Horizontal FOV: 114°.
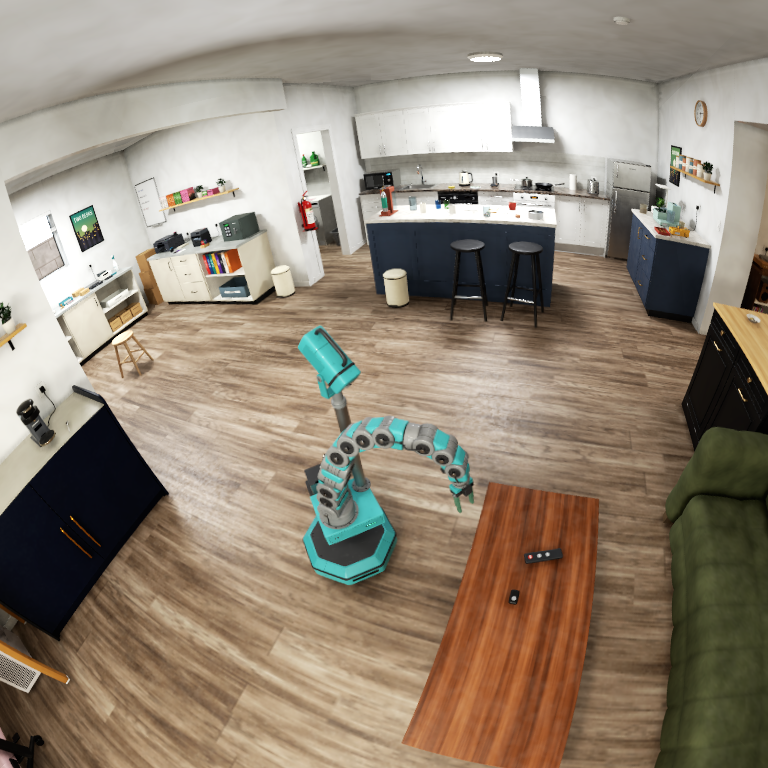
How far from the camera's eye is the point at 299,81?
12.230 feet

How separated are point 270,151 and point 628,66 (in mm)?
4449

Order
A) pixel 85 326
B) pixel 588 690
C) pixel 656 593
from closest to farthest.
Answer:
pixel 588 690 → pixel 656 593 → pixel 85 326

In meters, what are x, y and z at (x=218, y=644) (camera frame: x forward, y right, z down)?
(1.536, -0.845, 1.330)

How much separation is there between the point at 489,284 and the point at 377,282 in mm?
1300

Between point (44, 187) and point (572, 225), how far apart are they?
7707mm

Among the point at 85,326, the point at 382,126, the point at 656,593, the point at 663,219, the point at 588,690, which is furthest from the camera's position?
the point at 382,126

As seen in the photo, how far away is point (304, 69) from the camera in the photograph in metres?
3.09

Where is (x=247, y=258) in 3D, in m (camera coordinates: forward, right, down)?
(4.472, -1.712, -1.574)

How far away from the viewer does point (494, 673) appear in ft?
3.36

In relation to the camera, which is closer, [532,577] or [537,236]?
[532,577]

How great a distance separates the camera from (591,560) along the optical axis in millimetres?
1290

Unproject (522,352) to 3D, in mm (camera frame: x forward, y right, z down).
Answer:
(3197, 1199, -273)

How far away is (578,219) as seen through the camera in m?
4.65

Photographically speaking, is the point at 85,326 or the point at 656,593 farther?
the point at 85,326

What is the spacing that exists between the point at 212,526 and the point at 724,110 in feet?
17.55

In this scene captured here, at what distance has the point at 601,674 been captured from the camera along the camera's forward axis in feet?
3.90

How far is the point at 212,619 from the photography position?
1.65 m

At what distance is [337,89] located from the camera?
4640mm

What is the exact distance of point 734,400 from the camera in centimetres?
156.0

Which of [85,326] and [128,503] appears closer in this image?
[128,503]

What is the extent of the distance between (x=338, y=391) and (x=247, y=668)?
4.736 feet

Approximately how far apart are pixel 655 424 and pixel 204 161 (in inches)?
232.14
